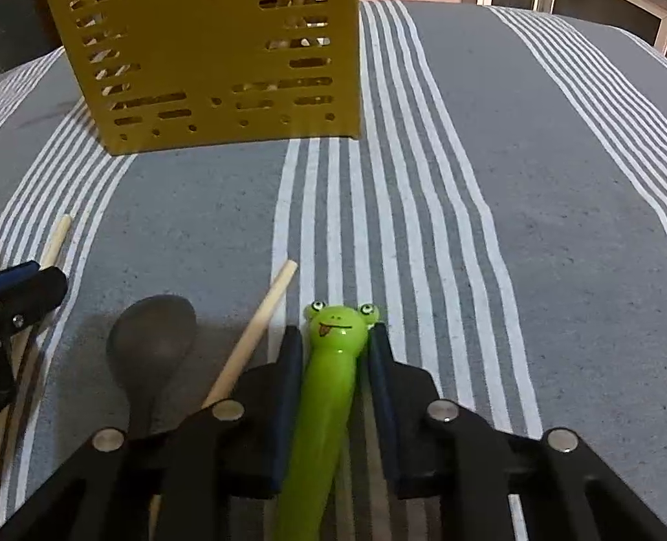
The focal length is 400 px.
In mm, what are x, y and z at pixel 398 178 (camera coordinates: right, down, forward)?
(29, -41, 174)

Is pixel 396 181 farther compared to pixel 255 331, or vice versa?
pixel 396 181

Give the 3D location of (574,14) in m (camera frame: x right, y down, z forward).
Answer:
(0.885, -0.902, 1.024)

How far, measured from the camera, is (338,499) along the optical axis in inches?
3.98

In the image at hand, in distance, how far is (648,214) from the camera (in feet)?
0.488

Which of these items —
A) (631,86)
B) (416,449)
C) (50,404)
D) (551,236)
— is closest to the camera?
(416,449)

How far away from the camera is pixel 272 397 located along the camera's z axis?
8.6cm

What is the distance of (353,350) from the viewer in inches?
4.47

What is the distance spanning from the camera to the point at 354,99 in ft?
0.595

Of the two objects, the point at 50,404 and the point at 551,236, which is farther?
the point at 551,236

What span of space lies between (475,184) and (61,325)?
18.9 cm

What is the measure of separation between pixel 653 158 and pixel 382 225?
17.6 centimetres

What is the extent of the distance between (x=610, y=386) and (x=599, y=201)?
92mm

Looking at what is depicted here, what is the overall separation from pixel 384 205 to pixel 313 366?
3.17 inches

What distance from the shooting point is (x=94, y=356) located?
127 millimetres

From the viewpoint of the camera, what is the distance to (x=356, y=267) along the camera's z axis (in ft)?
0.481

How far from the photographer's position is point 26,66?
0.315 meters

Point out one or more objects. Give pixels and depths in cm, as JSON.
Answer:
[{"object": "spoon", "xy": [154, 331], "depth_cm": 13.2}, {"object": "green frog-handled utensil", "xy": [325, 390], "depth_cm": 10.5}]
